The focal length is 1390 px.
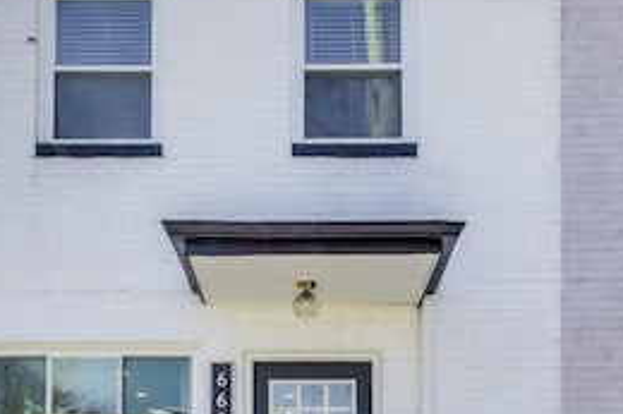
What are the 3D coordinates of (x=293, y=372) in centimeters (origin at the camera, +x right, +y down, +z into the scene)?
(-13, 123, 1033)

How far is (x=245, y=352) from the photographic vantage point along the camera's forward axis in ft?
33.5

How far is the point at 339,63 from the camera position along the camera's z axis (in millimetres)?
10727

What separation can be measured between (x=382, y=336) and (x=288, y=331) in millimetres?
689

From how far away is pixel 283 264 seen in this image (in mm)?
9035

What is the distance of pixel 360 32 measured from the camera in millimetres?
10806

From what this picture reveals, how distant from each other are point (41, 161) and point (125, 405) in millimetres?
1924

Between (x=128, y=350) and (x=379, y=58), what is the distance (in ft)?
9.61

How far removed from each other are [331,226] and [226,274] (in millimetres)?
928

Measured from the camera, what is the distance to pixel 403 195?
1035 centimetres

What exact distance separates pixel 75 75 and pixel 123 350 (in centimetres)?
215

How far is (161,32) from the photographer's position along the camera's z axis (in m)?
10.6

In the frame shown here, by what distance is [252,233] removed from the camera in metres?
8.70

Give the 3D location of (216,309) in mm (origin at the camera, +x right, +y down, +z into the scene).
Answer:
(-696, 756, 10194)

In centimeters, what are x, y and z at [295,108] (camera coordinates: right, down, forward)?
(-12, -73, 1056)

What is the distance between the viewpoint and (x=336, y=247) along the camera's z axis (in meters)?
8.74

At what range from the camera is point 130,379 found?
1028cm
